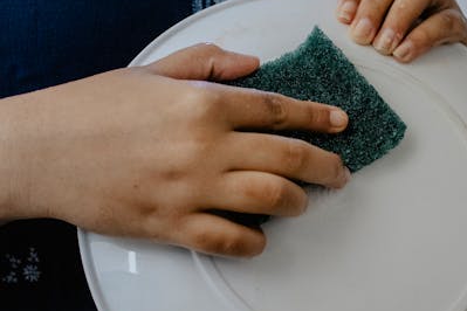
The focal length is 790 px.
* **width of the abrasive sponge at [332, 90] in scene:** 7.2 cm.
